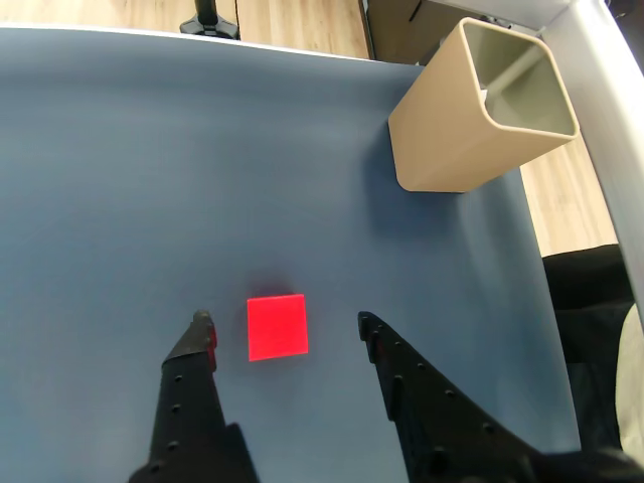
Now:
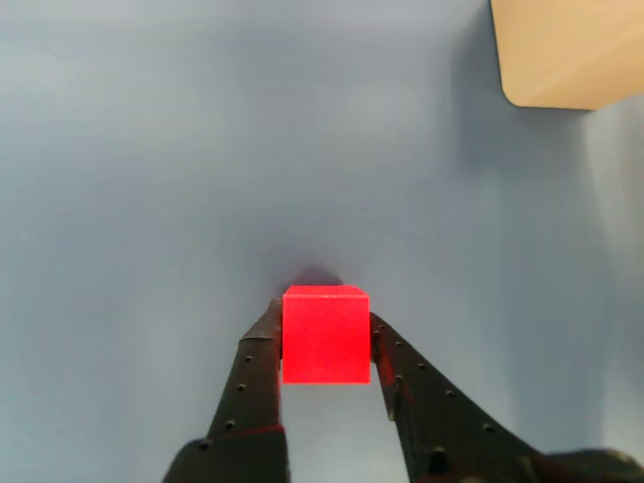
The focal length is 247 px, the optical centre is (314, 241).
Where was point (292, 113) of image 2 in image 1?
[247, 192]
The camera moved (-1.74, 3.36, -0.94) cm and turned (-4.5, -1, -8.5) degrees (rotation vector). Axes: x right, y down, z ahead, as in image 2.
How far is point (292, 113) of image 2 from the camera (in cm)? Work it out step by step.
Same point in image 1: (247, 192)
Lens distortion: small
Corrected for the turn = (247, 192) rotated by (4.5, 1, 8.5) degrees = (260, 163)
Shift in y = 163 - 113 = 50 px
Pixels from centre = 163 - 241 = -78 px
Depth = (focal length * move down - pixels from centre * move ahead) / shift = (247 * 3.36 - (-78) * (-0.94)) / 50 = (829.92 - 73.32) / 50 = 756.6 / 50 = 15.1 cm
